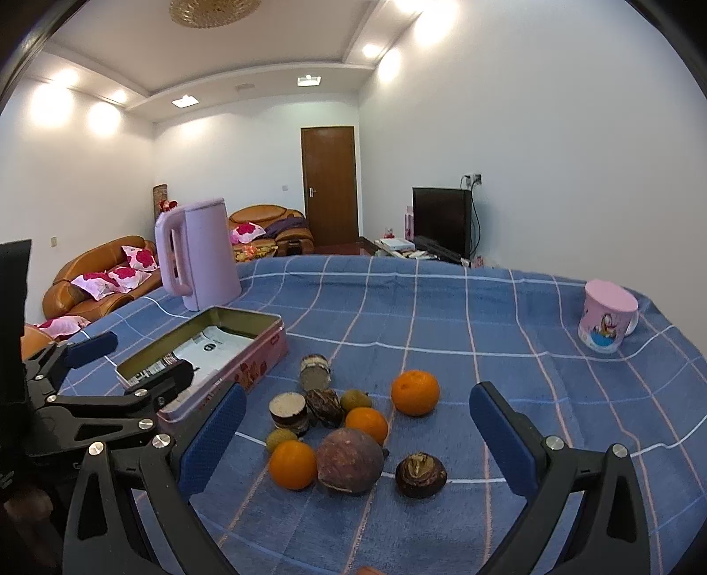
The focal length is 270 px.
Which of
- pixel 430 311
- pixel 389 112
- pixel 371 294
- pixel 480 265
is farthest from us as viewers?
pixel 389 112

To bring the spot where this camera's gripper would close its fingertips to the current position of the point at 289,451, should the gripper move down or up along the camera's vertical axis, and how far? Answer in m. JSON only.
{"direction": "down", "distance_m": 0.070}

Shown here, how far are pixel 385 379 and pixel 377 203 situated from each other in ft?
11.899

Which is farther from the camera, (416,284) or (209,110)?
(209,110)

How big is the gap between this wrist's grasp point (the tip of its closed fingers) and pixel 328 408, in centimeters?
11.0

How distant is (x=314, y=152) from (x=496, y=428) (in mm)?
4626

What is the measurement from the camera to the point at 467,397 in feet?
0.834

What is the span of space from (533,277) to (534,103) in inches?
47.85

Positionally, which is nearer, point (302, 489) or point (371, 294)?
point (302, 489)

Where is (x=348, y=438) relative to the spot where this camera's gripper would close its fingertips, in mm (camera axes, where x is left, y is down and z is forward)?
(7, 55, 40)

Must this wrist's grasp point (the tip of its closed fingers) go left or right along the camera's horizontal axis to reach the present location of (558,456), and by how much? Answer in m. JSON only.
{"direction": "right", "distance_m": 0.057}

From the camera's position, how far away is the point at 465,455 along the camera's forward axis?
0.189m

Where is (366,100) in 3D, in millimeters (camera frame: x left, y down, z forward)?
(-153, -3064, 3248)

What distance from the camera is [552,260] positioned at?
106.3cm

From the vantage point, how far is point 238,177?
3710mm

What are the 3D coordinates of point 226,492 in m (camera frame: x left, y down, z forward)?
(0.103, 0.149, 0.159)

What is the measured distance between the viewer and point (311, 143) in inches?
150.44

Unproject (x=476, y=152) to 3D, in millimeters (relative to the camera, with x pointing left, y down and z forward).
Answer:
(-785, -992, 1455)

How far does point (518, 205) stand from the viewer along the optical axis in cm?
122.1

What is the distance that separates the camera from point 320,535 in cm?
13.3

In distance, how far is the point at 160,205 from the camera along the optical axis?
3.274 meters

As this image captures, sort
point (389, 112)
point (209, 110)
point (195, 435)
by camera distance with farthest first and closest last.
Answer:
1. point (209, 110)
2. point (389, 112)
3. point (195, 435)

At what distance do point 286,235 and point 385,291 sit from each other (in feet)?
10.254

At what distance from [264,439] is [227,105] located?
4.933m

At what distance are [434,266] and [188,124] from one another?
4.888 metres

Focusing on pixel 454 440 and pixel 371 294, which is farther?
pixel 371 294

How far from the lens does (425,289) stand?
46.0 centimetres
